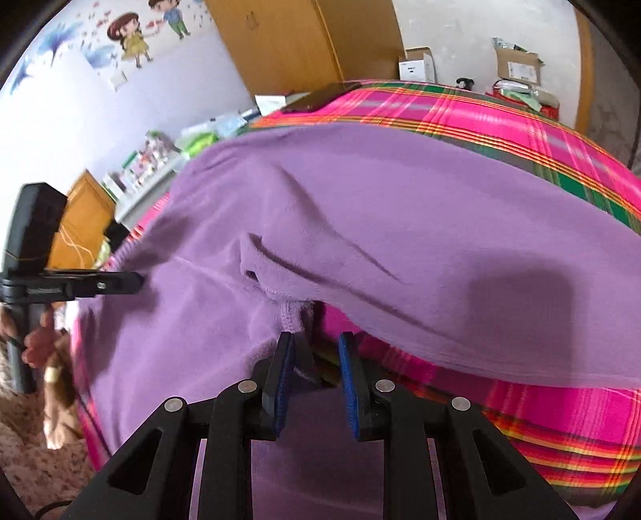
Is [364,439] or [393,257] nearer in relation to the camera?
[364,439]

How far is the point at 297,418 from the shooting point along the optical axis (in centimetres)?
10.5

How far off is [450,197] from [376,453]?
0.158 meters

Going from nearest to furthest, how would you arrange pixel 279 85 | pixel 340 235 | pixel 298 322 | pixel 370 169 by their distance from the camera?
pixel 298 322 → pixel 340 235 → pixel 370 169 → pixel 279 85

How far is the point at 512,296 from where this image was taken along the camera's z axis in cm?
10.0

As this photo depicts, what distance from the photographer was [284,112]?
358mm

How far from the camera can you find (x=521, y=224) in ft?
0.383

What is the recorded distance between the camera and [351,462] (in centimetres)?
8.9

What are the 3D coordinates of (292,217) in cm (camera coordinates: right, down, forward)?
(-1.9, -4.0, 16.6)

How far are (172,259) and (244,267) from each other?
0.347ft

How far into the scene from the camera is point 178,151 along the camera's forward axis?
97.0 centimetres

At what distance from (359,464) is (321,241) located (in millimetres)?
125

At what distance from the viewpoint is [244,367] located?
0.123 meters

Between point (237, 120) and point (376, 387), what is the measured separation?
1.050 meters

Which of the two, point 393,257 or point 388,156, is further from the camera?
point 388,156

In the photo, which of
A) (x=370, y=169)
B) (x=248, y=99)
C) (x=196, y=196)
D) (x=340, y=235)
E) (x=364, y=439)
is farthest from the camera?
(x=248, y=99)

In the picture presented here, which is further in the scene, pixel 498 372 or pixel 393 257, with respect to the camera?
pixel 393 257

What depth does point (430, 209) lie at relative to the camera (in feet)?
0.473

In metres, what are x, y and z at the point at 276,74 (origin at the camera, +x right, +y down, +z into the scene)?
(-0.225, -1.040, 0.953)

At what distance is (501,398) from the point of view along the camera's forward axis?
0.278ft

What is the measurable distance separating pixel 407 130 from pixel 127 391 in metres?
0.377

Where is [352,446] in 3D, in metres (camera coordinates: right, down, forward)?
(0.015, 0.079, 0.094)

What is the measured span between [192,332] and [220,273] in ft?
0.156
